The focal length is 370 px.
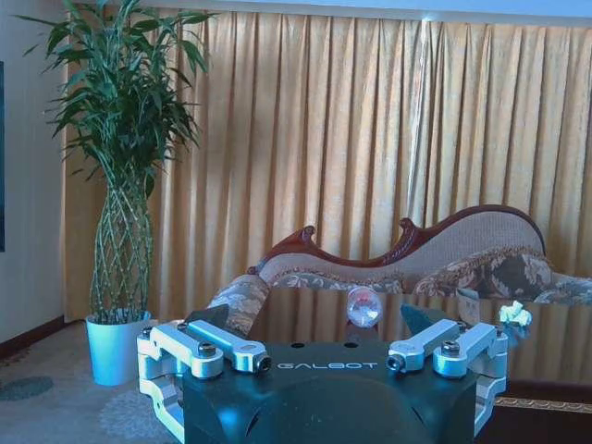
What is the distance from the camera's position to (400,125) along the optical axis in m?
2.58

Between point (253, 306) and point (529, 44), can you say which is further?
point (529, 44)

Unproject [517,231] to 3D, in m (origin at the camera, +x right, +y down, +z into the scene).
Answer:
(1.232, 0.028, 2.030)

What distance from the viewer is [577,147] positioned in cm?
258.3

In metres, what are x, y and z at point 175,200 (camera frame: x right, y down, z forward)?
(-0.891, -0.193, 2.646)

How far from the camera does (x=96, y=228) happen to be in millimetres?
2653

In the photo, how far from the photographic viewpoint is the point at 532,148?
259.4 centimetres

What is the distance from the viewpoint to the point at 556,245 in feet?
8.60

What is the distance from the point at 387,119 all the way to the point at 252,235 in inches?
50.01

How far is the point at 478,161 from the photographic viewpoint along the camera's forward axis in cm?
261.7

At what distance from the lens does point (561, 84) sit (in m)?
2.57

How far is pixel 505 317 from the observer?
74.5 centimetres

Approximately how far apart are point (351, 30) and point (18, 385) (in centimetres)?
295.2

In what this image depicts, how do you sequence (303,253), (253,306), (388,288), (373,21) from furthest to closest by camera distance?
(373,21) > (303,253) > (388,288) > (253,306)

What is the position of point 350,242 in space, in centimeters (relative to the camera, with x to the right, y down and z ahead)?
(38.1, 11.7, 265.5)

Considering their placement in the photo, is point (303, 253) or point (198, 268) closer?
point (303, 253)

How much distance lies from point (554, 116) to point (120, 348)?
10.476 feet

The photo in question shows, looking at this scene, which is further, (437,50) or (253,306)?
(437,50)

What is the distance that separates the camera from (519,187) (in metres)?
2.61

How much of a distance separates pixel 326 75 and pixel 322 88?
0.09 meters

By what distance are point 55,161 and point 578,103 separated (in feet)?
12.27

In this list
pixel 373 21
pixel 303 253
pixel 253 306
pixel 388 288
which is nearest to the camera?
pixel 253 306

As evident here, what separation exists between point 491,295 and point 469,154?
4.040 feet
